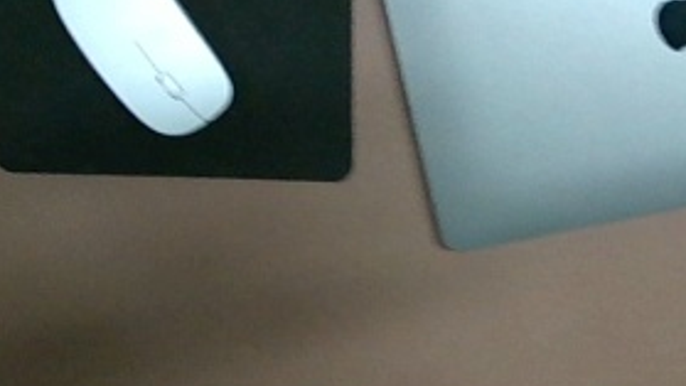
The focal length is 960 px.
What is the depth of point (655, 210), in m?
0.537
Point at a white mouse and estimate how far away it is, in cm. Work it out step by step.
Pixel: (121, 11)
Endpoints: (96, 68), (180, 8)
Span in the image = √((180 - 96)² + (68 - 8)²) = 103 px
Real span ≈ 5.5 cm
Depth = focal length · real span / span in the image = 960 · 5.5 / 103 = 51.3 cm
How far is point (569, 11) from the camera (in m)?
0.507
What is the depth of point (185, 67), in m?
0.506
